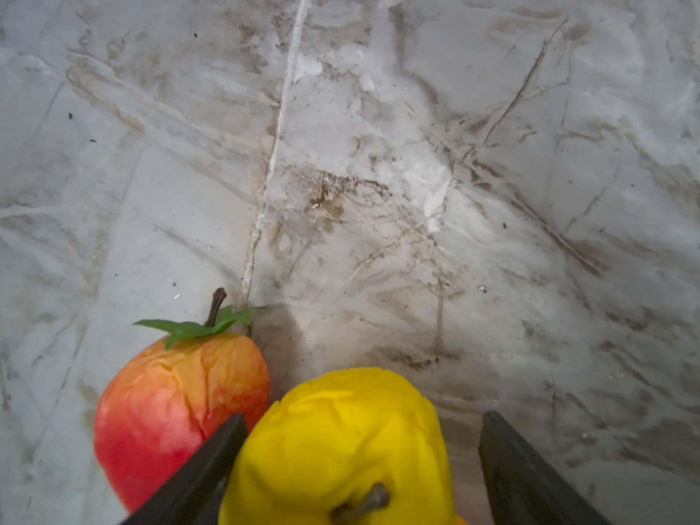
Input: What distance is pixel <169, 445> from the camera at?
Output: 9.5cm
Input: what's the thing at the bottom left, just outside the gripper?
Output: a red-orange fake fruit with a stem and green leaves
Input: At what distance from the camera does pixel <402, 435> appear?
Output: 7.4cm
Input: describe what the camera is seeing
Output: Two artificial-looking fruits, one yellow and one red-orange with green leaves, sit on a grey marble-patterned surface, with the yellow one between dark gripper fingers.
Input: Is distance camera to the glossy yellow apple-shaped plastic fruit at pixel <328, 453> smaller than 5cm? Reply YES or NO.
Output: NO
